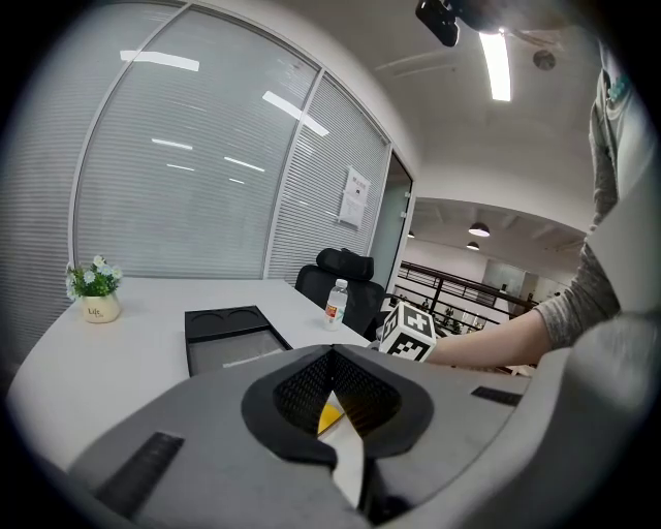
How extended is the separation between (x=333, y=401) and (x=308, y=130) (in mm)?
1409

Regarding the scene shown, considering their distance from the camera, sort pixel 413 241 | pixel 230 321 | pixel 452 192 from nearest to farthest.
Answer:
pixel 230 321 < pixel 452 192 < pixel 413 241

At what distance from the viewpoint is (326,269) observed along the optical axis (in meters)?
0.963

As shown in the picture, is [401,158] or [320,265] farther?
[401,158]

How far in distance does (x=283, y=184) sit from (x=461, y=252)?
5925 mm

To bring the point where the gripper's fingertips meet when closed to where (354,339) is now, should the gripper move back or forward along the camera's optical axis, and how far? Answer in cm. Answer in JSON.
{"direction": "forward", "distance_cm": 41.9}

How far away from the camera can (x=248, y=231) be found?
2.774 ft

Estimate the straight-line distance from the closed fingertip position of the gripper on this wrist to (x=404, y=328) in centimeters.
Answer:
13.2

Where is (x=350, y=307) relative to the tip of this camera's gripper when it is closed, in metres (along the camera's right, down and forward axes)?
(0.093, 0.172, 0.704)

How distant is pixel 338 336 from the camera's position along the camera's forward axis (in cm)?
52.9

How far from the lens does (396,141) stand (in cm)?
161.9

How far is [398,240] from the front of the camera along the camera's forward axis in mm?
2425

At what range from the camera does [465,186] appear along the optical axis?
183.7cm

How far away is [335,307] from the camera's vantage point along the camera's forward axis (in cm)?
53.8

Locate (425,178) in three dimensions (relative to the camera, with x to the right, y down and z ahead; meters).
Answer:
(1.617, -1.515, 2.267)

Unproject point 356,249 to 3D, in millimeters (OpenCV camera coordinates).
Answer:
(261, -165, 1608)

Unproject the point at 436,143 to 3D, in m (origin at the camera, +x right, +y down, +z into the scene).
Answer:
(1.901, -2.228, 2.085)

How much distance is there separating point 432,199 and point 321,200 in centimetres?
217.3

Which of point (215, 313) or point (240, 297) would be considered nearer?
point (215, 313)

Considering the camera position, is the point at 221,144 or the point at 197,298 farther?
the point at 221,144

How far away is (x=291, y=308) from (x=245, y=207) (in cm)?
62.5

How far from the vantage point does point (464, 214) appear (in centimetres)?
334.2

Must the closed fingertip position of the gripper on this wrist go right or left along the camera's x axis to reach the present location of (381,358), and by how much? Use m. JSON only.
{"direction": "right", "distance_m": 0.022}

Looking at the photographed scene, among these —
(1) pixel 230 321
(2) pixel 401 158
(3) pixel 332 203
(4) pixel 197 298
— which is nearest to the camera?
(1) pixel 230 321

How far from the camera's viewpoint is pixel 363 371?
73mm

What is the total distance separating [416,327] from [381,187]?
5.909ft

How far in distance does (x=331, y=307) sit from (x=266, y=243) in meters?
0.626
